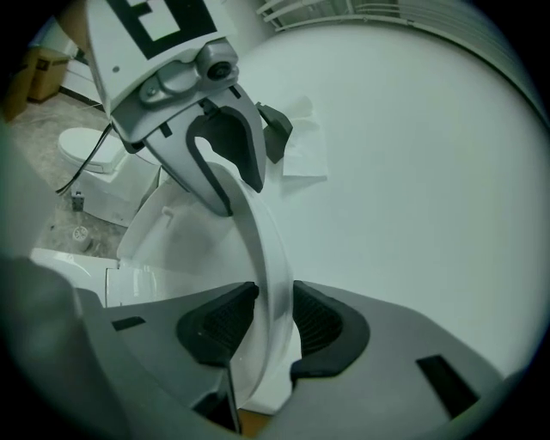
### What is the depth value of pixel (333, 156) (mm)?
278 mm

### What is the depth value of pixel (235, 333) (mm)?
79 mm

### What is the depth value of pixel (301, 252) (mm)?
280 mm

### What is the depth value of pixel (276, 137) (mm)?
319 mm

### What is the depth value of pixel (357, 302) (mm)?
61 mm

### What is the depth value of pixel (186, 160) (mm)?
82 mm

